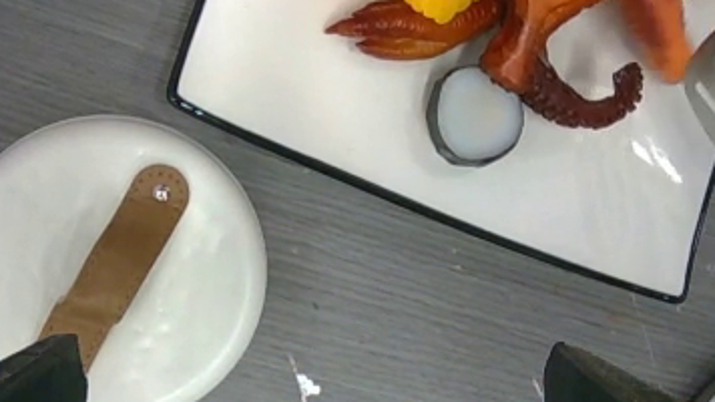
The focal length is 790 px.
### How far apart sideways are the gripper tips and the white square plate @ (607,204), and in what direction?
right: 11.3 centimeters

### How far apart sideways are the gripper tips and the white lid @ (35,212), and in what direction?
left: 9.2 centimeters

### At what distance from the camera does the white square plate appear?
30.8 centimeters

